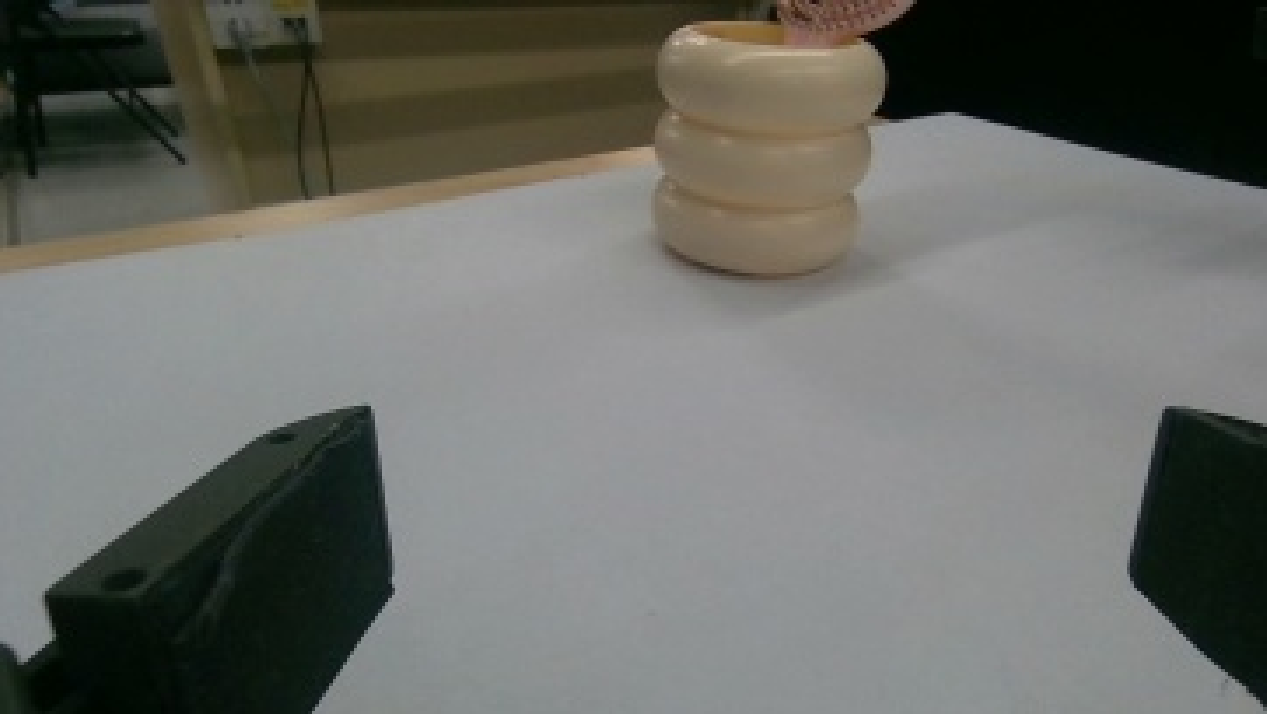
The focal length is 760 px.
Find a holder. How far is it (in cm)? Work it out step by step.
Pixel: (768, 148)
Opposite edges: (657, 146), (871, 151)
Size in the image = √((871 − 657)² + (151 − 146)²) = 214 px
Real size ≈ 9.7 cm
Depth = focal length × real size / size in the image = 760 × 9.7 / 214 = 34.4 cm
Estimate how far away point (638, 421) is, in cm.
25.9
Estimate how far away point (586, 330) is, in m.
0.310
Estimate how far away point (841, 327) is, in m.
0.325
